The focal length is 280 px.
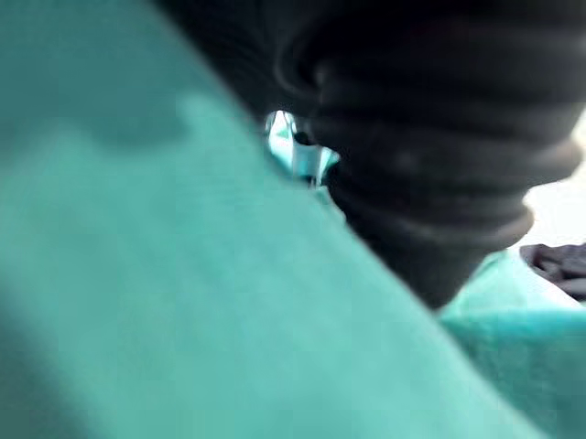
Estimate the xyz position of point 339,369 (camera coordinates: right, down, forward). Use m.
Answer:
(0.009, 0.033, 0.064)

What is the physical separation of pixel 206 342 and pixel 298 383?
0.089ft

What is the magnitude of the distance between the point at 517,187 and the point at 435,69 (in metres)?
0.045

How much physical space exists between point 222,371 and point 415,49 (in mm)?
93

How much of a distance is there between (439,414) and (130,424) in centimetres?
6.9

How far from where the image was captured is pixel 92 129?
5.0cm

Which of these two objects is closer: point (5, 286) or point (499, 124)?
point (5, 286)

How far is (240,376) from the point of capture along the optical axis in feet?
0.238

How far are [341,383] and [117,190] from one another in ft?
0.243

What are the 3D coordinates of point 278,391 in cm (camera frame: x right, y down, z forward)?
(-0.6, 4.3, 7.3)

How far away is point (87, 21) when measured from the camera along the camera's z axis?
0.131 feet

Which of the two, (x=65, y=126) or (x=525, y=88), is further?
(x=525, y=88)

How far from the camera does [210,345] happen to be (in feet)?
0.244

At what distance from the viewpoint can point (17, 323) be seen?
0.197 ft

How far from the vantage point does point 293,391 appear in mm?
74

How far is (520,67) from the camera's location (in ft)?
0.215

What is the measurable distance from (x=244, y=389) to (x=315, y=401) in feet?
0.064

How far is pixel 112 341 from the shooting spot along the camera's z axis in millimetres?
62

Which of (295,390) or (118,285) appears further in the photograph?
(295,390)

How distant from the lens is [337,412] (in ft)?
0.244

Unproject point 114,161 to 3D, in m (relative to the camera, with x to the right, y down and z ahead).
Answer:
(-0.039, -0.014, 0.059)
